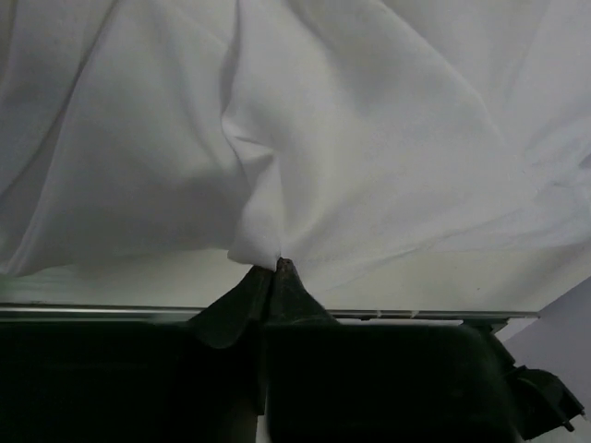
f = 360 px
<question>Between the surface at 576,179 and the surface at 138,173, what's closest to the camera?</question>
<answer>The surface at 138,173</answer>
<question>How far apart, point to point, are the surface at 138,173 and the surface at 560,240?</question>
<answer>Roughly 42.6 centimetres</answer>
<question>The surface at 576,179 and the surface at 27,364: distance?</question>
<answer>Roughly 36.4 centimetres</answer>
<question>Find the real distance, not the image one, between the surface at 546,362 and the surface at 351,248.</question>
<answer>Roughly 73.1 centimetres</answer>
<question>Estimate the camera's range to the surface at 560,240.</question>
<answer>Roughly 38.1 centimetres</answer>
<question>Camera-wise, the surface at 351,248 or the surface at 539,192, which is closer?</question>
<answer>The surface at 351,248</answer>
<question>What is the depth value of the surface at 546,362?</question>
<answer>Roughly 71.4 centimetres</answer>
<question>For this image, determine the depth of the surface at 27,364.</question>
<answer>Roughly 3.2 centimetres</answer>
